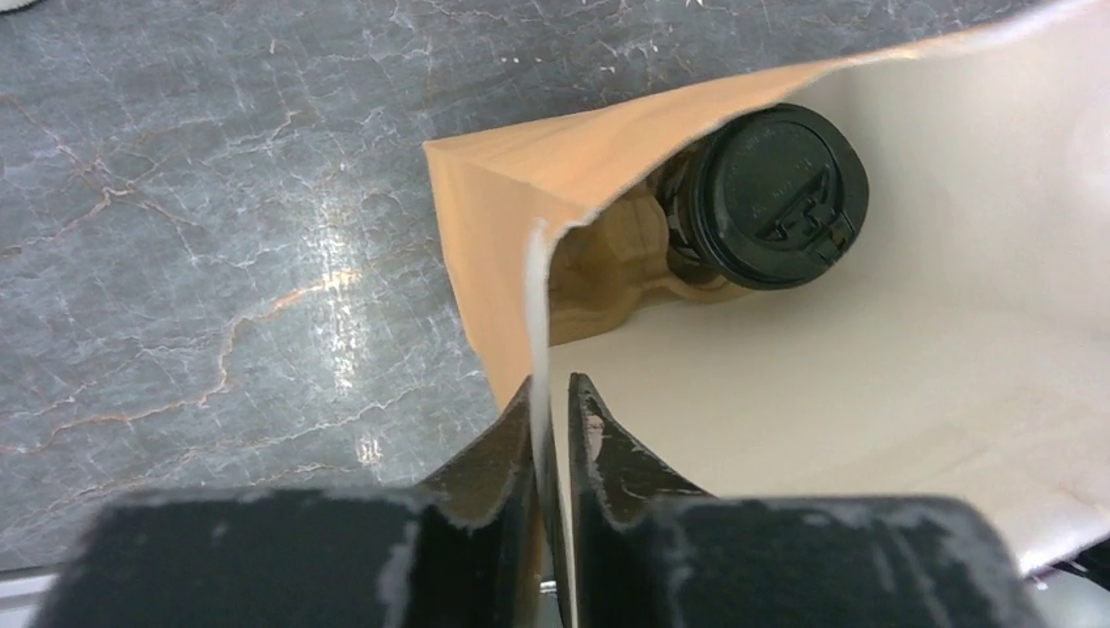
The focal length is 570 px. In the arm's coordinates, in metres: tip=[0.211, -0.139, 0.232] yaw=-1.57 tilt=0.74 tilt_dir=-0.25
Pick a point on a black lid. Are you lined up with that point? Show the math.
Black lid: pixel (780, 186)
Where the gripper would land if it went straight down: (481, 288)
Gap right in the picture ≈ 0.128 m
Gap up in the picture ≈ 0.058 m
Picture right, in the arm's axes = (cos(yaw), sin(yaw)) = (cos(-1.57), sin(-1.57)) = (0.001, -1.000)
Picture up, in the arm's axes = (-sin(yaw), cos(yaw)) = (1.000, 0.001)
Move = gap right × picture right + gap up × picture up = 0.128 × (0.001, -1.000) + 0.058 × (1.000, 0.001) = (0.058, -0.128) m
New position = tip + move = (0.211, -0.139) + (0.058, -0.128) = (0.269, -0.267) m
Length of the move = √(0.058² + (-0.128)²) = 0.141 m
Lined up (within 0.02 m)? 0.141 ≥ 0.02, so no
